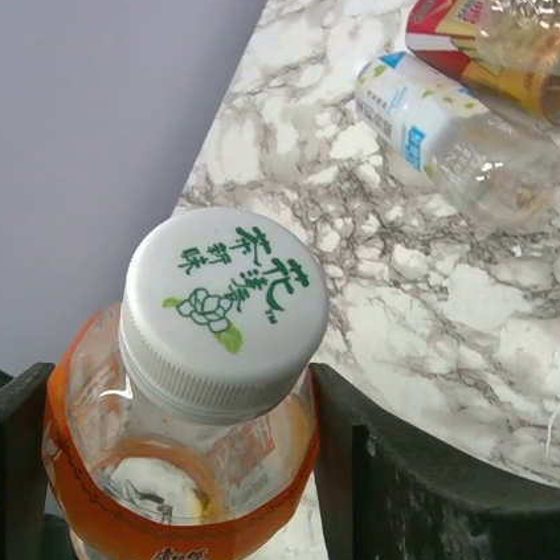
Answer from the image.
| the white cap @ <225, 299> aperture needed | 3.2 cm |
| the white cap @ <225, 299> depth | 8.9 cm |
